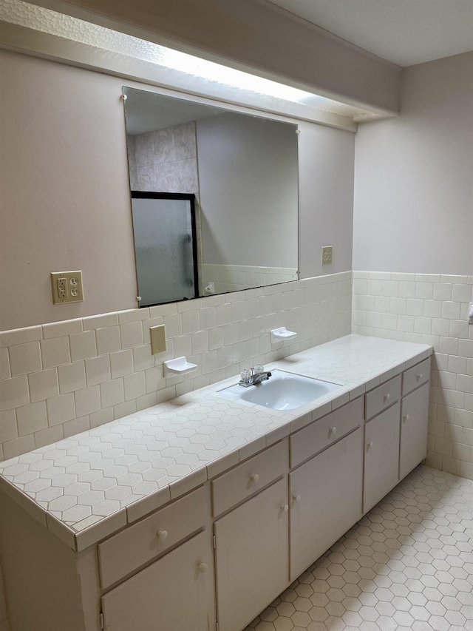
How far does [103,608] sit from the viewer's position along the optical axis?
1347mm

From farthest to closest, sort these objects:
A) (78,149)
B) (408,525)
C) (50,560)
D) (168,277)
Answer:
(408,525), (168,277), (78,149), (50,560)

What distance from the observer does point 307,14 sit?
2.03 meters

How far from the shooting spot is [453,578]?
2203mm

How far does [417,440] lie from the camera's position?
297cm

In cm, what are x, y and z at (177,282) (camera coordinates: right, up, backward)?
(-27, 15, -216)

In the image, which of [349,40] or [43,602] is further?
[349,40]

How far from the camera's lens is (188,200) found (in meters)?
2.20

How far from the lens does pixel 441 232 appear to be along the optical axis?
9.41 ft

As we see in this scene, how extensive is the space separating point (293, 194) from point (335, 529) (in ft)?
5.84

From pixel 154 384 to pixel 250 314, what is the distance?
691 mm

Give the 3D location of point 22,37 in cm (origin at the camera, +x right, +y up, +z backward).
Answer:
(-69, 89, -153)

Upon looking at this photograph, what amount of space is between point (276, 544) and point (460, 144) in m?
2.35

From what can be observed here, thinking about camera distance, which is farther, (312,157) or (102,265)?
(312,157)

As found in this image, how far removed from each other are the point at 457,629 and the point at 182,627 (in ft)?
3.78

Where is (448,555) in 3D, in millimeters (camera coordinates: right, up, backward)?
(1045, -1181, -2348)

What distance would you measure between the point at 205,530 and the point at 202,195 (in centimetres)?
147

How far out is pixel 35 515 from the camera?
4.54 ft

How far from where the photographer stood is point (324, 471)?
2.16 m

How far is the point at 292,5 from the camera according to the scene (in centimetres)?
194

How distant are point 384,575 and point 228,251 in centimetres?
172

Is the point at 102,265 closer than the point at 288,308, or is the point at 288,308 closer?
the point at 102,265

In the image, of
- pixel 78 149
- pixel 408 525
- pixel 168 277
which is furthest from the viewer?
pixel 408 525
